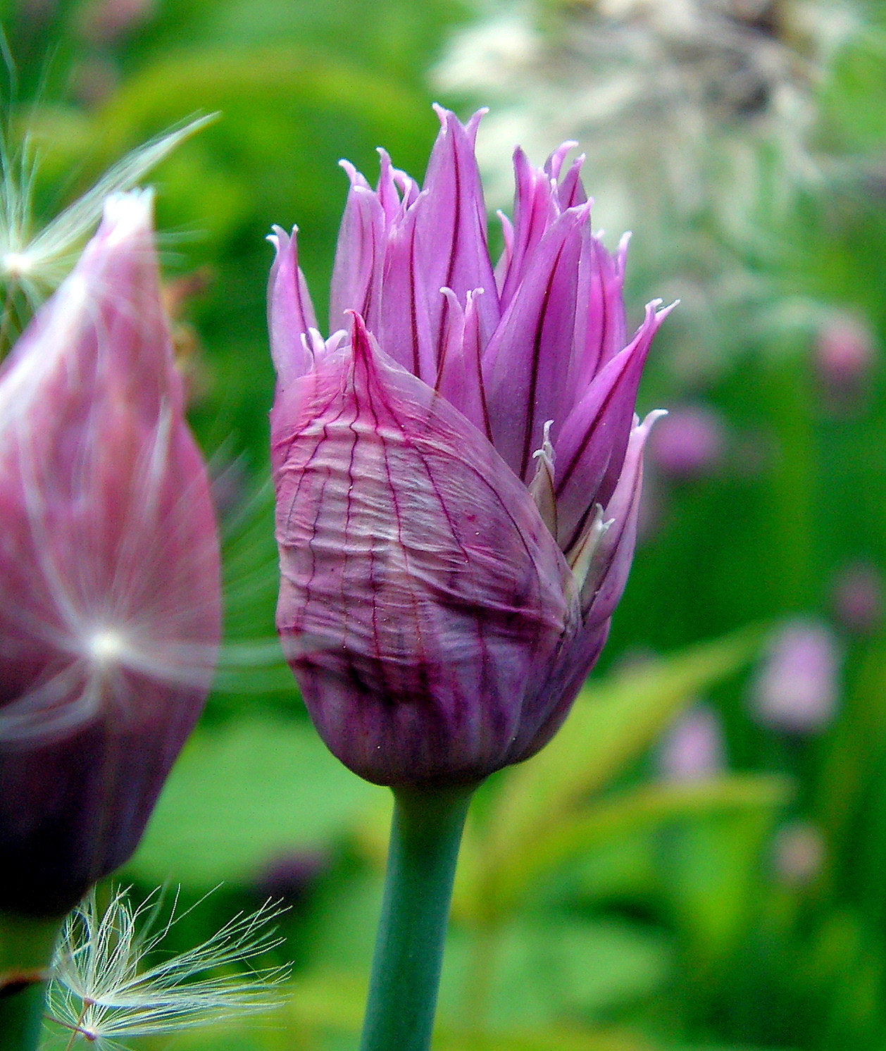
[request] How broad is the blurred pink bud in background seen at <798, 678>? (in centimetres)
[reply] Approximately 1.5 centimetres.
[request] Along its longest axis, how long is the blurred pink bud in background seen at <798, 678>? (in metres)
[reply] My estimate is 0.021 metres.
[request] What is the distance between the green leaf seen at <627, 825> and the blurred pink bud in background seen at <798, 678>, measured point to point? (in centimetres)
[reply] 12.8 centimetres
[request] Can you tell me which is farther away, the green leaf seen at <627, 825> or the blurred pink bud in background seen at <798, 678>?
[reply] The blurred pink bud in background is farther.
